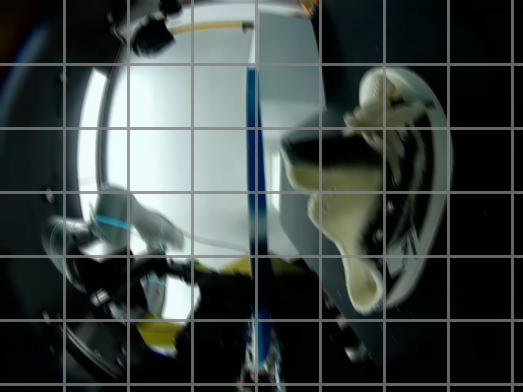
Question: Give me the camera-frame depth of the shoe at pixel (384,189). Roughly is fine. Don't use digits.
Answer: nine centimetres

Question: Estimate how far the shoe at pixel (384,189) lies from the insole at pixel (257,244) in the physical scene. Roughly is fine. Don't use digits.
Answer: eight centimetres

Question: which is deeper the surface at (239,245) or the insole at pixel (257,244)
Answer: the surface at (239,245)

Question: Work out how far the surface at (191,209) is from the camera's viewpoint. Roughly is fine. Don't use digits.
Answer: one hundred fifty-five centimetres

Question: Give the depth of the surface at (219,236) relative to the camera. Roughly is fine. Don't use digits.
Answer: one hundred sixty-three centimetres

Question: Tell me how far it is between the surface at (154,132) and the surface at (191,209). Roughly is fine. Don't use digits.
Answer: eighty-five centimetres

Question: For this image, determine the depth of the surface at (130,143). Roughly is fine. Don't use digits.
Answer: one hundred thirty-four centimetres

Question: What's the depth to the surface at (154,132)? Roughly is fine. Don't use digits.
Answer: one hundred thirty-seven centimetres

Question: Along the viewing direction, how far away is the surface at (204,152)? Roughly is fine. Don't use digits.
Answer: one hundred forty-eight centimetres

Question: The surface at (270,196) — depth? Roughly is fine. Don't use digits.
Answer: one hundred sixty-two centimetres

